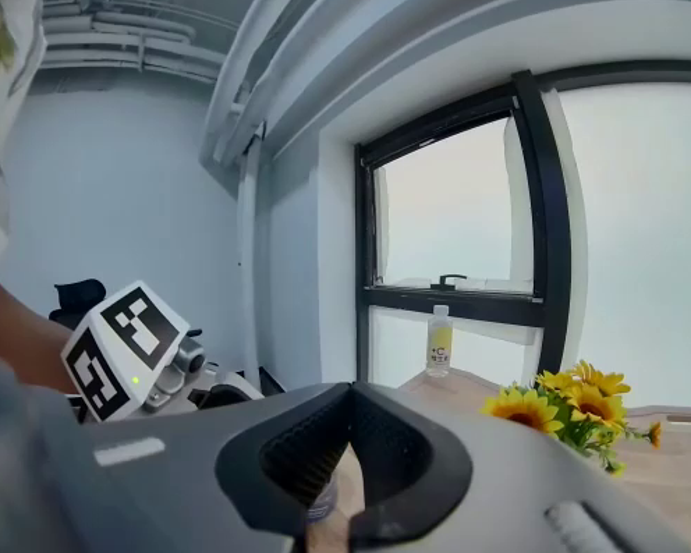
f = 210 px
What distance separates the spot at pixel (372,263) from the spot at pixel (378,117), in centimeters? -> roughly 75 centimeters
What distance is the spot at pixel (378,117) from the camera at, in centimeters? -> roughly 88 centimeters
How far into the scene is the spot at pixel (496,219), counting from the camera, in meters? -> roughly 0.69 meters
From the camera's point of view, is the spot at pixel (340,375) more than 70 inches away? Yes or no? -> no
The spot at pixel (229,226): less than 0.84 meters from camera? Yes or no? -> no
